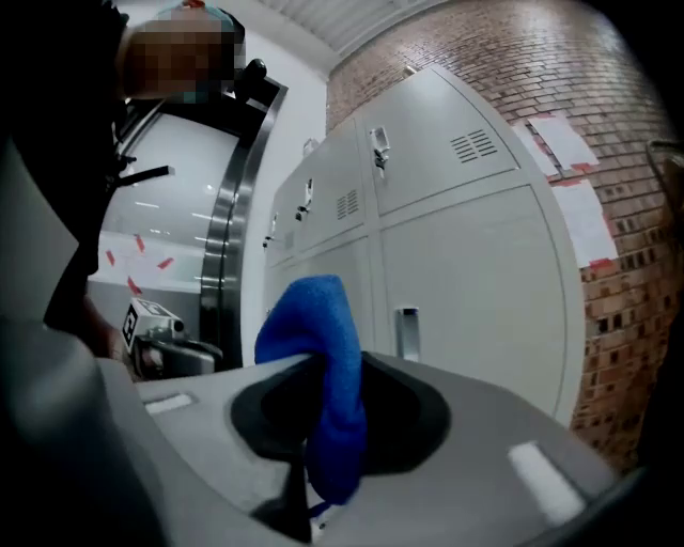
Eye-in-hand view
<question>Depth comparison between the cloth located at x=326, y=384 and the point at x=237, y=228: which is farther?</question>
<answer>point at x=237, y=228</answer>
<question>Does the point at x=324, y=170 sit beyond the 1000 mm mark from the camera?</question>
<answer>no</answer>
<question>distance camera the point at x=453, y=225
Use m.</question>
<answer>0.22</answer>
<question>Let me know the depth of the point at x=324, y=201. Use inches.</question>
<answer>18</answer>
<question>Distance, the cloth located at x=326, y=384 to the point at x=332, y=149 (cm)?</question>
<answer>63</answer>
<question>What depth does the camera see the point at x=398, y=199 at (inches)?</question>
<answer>11</answer>
